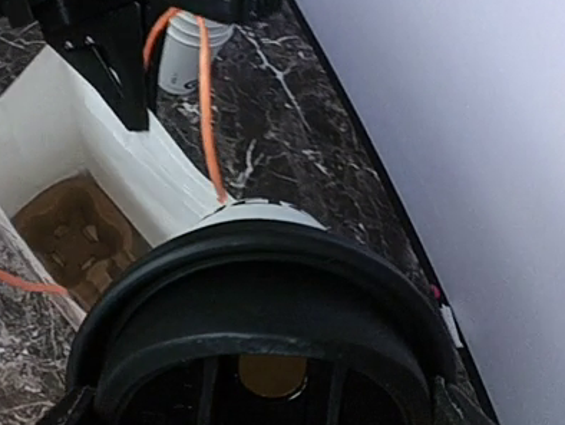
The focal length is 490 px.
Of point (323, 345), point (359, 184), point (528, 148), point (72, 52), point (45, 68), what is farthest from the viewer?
point (359, 184)

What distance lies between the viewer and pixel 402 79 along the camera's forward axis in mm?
665

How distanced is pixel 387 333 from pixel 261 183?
1.753 feet

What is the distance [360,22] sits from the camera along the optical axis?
2.324 feet

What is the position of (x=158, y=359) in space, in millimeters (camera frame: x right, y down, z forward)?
(-20, 25, 78)

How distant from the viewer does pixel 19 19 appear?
0.663ft

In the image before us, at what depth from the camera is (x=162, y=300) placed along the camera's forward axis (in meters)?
0.090

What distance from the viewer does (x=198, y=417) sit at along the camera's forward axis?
0.282 feet

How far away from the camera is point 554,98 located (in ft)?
1.578

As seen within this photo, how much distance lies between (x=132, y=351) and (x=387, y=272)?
0.164 ft

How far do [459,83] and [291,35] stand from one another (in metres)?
0.303

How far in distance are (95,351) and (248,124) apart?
57.3cm

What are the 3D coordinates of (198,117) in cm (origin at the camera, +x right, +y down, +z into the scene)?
(-10.9, -12.3, 62.3)

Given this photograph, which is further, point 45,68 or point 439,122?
point 439,122

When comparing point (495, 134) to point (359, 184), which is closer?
point (495, 134)

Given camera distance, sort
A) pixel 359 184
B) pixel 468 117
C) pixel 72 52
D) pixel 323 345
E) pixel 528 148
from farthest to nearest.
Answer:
pixel 359 184, pixel 468 117, pixel 528 148, pixel 72 52, pixel 323 345

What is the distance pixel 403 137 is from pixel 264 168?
0.695 feet

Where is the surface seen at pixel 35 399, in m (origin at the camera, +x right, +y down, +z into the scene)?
(-0.233, 0.185, 0.409)

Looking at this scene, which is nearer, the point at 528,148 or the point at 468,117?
the point at 528,148

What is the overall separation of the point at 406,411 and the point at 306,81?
0.684m

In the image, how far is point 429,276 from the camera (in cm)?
66.2

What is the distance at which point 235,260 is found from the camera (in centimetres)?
9.1

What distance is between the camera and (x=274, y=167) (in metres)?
0.635
